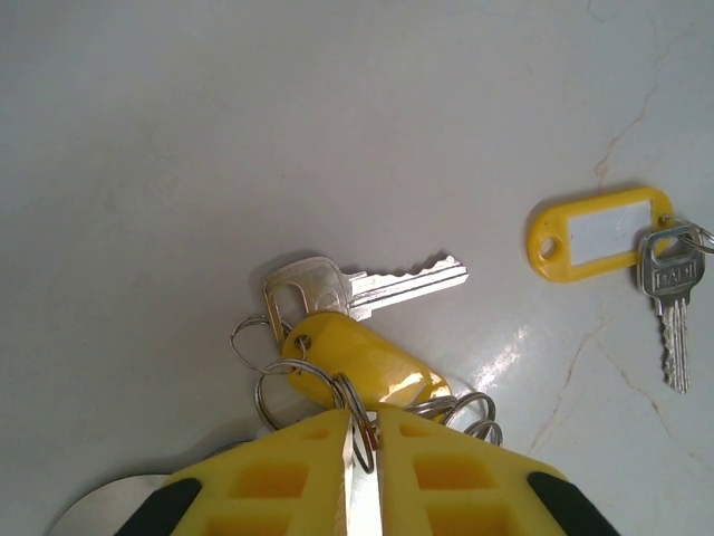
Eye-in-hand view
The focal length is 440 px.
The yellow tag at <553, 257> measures twenty-two millimetres across.
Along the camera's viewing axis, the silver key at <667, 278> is one hundred twenty-nine millimetres out.
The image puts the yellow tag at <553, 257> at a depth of one hundred twenty-one millimetres.
